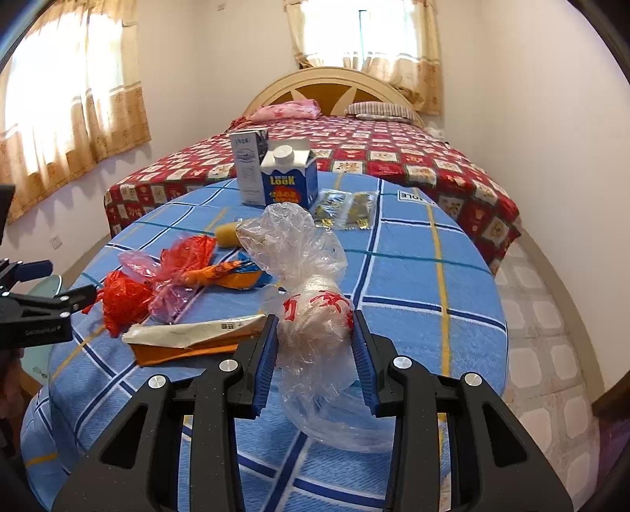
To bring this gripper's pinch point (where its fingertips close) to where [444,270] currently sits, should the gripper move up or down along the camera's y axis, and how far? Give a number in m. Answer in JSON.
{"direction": "up", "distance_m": 0.024}

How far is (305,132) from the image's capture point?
3.936ft

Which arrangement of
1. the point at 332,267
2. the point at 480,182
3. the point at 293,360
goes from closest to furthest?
1. the point at 293,360
2. the point at 332,267
3. the point at 480,182

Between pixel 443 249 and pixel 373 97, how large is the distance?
2.35m

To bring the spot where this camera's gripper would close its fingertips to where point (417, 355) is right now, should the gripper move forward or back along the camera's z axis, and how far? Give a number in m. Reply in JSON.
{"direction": "forward", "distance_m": 0.027}

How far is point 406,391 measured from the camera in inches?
2.40

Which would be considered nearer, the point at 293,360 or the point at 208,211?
the point at 293,360

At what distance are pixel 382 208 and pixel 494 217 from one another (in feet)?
1.42

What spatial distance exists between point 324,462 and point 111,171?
2307 millimetres

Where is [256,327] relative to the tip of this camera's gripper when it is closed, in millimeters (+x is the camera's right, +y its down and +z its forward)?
(-40, 13, 37)

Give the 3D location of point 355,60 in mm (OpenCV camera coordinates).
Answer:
(440, -1966, 1801)

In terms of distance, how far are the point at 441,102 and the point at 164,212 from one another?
2.59m

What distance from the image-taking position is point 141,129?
1.55 m

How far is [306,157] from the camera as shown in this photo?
13.12 inches

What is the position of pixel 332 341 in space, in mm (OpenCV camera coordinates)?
(10, 38, 106)

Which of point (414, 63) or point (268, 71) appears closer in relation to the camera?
point (414, 63)

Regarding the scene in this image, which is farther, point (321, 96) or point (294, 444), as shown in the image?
point (321, 96)

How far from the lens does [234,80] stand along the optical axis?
2133 millimetres

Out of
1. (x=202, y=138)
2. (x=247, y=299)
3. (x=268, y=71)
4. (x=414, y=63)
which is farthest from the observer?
(x=202, y=138)

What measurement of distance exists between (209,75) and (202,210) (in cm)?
290.3

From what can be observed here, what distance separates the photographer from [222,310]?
0.704 ft

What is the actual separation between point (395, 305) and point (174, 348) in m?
0.19

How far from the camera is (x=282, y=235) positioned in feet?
0.45

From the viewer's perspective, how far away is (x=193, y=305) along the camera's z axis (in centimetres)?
22.1

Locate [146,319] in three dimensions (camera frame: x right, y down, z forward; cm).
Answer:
(-16.8, 6.2, 20.2)

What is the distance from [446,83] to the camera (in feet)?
5.50

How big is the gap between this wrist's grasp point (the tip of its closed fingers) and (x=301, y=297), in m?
0.02
